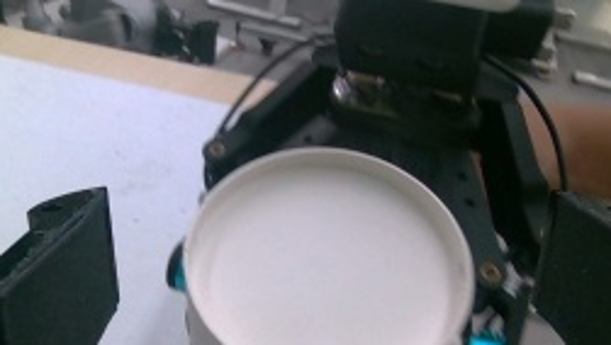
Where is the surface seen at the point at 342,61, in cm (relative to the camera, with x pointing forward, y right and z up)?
(17.2, 1.1, 3.5)

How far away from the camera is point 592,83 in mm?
2555

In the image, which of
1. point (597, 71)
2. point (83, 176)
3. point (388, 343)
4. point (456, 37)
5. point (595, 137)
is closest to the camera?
point (388, 343)

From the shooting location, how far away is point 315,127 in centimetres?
18.0

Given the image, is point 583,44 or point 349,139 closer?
point 349,139

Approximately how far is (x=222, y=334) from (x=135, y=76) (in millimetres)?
513

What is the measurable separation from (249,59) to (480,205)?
85.90 inches

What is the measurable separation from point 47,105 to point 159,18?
162.4cm

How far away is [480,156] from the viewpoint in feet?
0.598

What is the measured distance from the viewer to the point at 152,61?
1.974ft

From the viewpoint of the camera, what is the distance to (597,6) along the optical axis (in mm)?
3564

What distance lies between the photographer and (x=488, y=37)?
15.7 centimetres

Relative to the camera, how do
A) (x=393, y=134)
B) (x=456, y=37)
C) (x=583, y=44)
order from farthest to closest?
(x=583, y=44)
(x=393, y=134)
(x=456, y=37)

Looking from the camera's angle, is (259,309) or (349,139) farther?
(349,139)

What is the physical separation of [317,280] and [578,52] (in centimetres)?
337.6

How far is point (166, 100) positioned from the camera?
1.631 feet

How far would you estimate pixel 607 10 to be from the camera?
11.294 feet

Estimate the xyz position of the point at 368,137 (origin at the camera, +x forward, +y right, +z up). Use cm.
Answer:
(17.9, 2.1, 1.1)

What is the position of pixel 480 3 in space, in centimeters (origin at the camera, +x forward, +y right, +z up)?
(13.2, 4.2, 4.0)

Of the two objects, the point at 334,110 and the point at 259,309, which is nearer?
the point at 259,309

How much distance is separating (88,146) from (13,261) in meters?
0.366

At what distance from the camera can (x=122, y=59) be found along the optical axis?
0.594 m

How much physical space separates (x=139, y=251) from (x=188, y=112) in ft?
0.632
